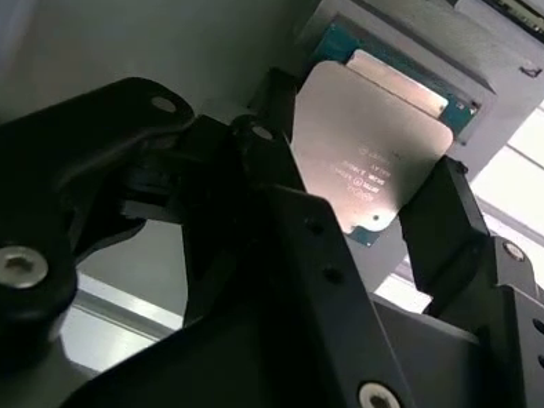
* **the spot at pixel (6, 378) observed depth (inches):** 2.5
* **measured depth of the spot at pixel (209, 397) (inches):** 2.6
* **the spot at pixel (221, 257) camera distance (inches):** 3.8
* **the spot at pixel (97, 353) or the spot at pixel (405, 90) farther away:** spot at pixel (97, 353)
